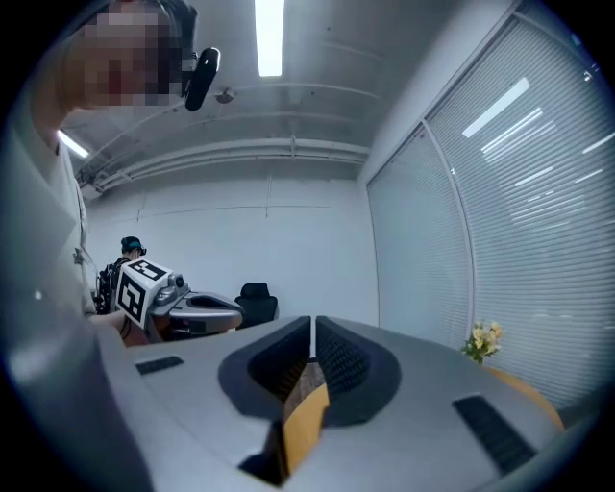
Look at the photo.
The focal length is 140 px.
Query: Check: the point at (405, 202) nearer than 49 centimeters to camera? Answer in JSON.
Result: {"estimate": false}
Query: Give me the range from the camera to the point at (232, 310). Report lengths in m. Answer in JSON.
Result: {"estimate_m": 0.175}
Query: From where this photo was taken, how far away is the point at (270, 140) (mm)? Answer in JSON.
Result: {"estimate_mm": 1453}
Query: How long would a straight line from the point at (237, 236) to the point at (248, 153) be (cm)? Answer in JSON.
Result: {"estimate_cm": 108.9}
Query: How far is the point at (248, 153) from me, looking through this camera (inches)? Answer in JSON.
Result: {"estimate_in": 60.9}
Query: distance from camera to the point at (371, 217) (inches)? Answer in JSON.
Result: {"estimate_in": 70.1}
